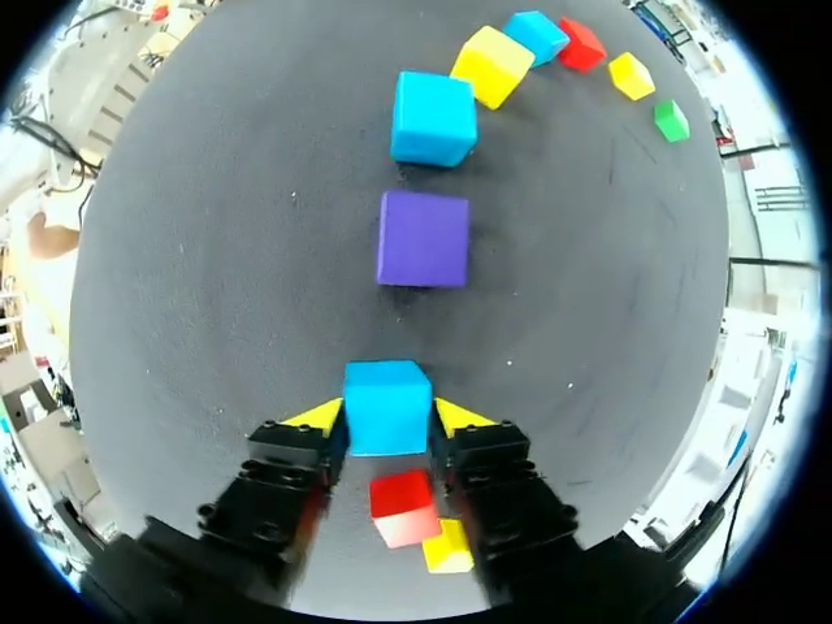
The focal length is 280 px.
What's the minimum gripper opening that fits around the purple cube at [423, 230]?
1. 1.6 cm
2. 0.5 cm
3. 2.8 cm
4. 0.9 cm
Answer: 3. 2.8 cm
